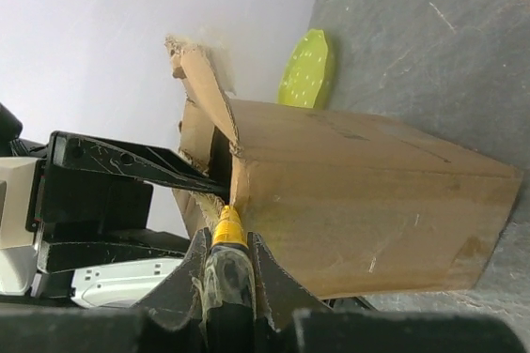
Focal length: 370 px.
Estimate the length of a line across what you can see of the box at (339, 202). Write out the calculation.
Physical size: about 25.4 cm
Endpoints: (180, 142), (487, 258)
Apparent size = sqrt((487 - 180)^2 + (258 - 142)^2) = 328 px
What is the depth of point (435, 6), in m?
0.387
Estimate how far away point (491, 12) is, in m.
0.318
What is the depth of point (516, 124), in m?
0.279
